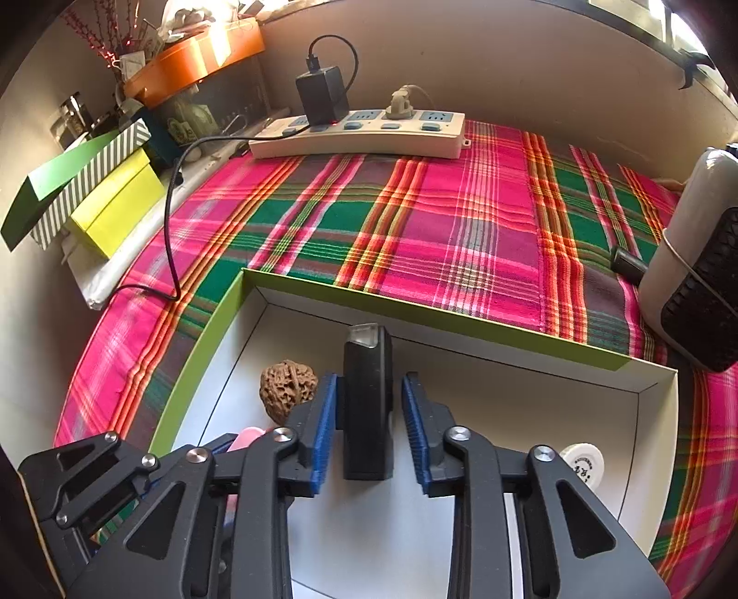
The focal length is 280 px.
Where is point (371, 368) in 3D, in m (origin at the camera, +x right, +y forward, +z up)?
(0.002, 0.113, -0.024)

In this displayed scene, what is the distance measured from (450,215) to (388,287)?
0.079m

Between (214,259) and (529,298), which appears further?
(214,259)

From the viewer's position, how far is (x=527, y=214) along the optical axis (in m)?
0.185

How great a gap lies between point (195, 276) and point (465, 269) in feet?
0.672

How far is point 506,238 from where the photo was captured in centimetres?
17.4

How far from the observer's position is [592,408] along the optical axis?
104mm

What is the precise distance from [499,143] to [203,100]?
1.422ft

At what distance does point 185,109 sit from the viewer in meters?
0.302

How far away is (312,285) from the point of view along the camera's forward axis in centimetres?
13.2

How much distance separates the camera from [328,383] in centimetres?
10.7

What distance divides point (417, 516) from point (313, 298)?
0.117 m

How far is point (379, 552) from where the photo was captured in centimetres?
9.3

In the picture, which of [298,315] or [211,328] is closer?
[211,328]

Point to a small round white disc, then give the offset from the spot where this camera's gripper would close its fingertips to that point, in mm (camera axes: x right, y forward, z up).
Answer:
(584, 466), offset (91, -50, -30)

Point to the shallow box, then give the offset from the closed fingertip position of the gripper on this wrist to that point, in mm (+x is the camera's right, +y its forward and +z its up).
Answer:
(434, 318), offset (27, -11, 32)

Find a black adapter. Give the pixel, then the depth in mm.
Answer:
(321, 99), 239 mm

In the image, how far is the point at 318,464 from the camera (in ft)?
0.232

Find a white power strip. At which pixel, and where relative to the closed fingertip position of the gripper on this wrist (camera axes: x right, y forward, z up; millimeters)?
(360, 134), offset (-8, 114, 210)

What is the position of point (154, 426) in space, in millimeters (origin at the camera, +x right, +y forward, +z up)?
(-145, 141, -80)

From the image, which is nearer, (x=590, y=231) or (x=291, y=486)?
(x=291, y=486)
